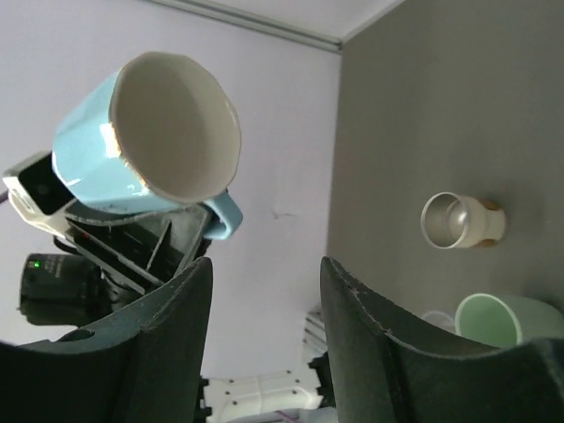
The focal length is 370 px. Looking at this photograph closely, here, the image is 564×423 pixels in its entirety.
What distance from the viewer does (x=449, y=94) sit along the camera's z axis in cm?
61.5

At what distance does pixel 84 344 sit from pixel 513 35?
640 mm

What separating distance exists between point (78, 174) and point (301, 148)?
80.2cm

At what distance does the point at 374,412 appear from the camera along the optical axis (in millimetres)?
73

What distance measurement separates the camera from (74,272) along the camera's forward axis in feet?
1.07

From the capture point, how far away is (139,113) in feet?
0.61

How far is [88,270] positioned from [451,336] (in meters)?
0.33

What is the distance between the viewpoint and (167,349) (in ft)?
0.27

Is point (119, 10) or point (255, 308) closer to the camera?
point (119, 10)

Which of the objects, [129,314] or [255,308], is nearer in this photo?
[129,314]

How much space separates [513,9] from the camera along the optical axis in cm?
52.2

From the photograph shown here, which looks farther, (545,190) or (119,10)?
(119,10)

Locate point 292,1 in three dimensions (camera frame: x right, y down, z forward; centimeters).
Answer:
(2.3, -47.4, 82.6)

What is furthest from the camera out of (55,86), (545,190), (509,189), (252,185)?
(252,185)

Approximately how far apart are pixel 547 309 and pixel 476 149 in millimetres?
247

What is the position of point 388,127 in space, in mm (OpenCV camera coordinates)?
(218, -172, 754)

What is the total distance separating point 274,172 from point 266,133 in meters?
0.10

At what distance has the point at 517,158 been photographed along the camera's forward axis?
0.50 metres

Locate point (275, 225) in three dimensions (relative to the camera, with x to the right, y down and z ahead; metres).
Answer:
(-0.017, 0.037, 0.961)

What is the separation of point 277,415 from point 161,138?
89.8cm

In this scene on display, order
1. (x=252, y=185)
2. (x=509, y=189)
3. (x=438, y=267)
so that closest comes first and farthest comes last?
(x=509, y=189) < (x=438, y=267) < (x=252, y=185)

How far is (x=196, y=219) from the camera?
23.6 cm

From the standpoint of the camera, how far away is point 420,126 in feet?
2.20
